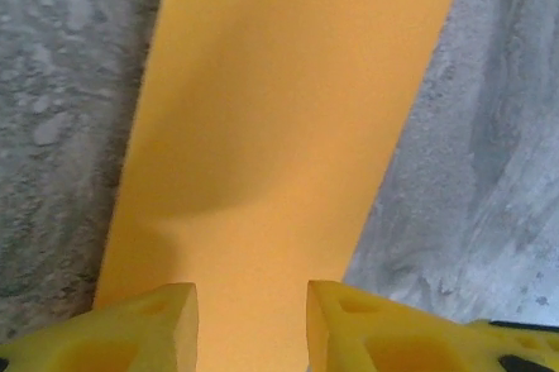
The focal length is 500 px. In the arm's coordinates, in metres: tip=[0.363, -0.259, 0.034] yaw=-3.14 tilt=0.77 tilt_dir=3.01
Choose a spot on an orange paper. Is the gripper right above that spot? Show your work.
Orange paper: at (300, 46)
Where the gripper would land: (197, 263)
Gap right in the image ~ 0.028 m
Gap up in the image ~ 0.040 m
Image right, in the arm's axes = (cos(yaw), sin(yaw)) = (cos(-3.14), sin(-3.14)) = (-1.000, -0.002)
Image up, in the arm's axes = (-sin(yaw), cos(yaw)) = (0.002, -1.000)
Move = gap right * image right + gap up * image up = 0.028 * (-1.000, -0.002) + 0.040 * (0.002, -1.000) = (-0.028, -0.040) m
New position = tip + move = (0.363, -0.259) + (-0.028, -0.040) = (0.335, -0.299) m
Length of the move = sqrt((-0.028)**2 + (-0.040)**2) = 0.049 m
Lined up (within 0.02 m)? 0.049 >= 0.02, so no
